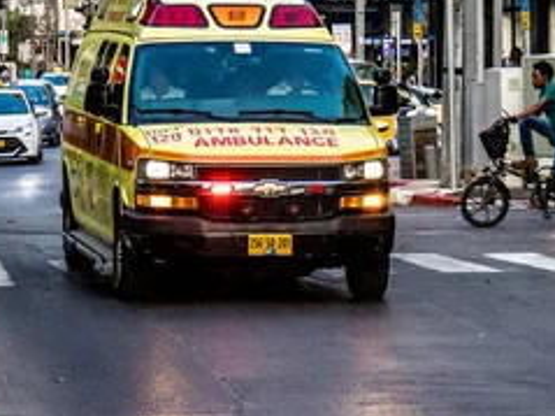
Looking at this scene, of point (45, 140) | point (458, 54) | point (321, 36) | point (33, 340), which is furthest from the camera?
point (45, 140)

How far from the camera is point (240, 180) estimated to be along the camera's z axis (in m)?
18.2

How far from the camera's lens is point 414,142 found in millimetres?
37649

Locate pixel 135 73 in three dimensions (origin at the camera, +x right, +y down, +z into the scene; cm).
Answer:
(-112, -106, 1927)

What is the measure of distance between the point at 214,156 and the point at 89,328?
72.9 inches

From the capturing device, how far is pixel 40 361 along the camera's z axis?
15263 mm

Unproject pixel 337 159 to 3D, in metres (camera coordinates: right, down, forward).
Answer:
(0.45, -0.37, 18.30)

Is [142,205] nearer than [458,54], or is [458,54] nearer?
[142,205]

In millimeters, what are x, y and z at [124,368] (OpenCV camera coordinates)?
(-930, 973, 14799)

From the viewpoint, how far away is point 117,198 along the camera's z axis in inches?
742

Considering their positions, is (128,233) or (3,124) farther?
(3,124)

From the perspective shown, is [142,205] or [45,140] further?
[45,140]

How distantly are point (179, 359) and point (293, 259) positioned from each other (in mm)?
3145

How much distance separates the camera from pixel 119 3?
21.7 metres

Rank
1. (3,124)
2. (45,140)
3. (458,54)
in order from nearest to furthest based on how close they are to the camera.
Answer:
1. (458,54)
2. (3,124)
3. (45,140)

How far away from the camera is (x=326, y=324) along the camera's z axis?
56.3 ft

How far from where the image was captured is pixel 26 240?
1031 inches

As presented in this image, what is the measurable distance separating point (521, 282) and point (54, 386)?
7549 mm

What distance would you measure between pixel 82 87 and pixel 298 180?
4201 mm

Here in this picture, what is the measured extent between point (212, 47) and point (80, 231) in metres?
2.68

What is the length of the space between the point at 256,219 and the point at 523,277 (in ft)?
12.8

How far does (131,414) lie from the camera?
42.0 feet

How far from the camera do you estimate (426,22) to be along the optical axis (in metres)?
66.2
